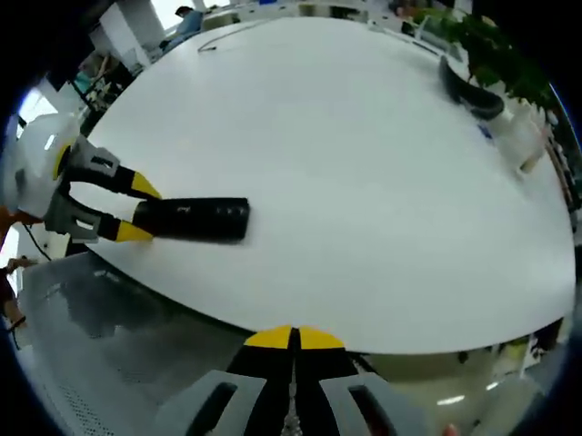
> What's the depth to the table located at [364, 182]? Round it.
18 centimetres.
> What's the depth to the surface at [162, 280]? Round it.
16 centimetres.
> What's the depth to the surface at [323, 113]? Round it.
21 centimetres.
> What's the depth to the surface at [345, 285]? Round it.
16 centimetres.
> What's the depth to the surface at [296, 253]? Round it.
17 centimetres.
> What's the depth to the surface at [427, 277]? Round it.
15 centimetres.
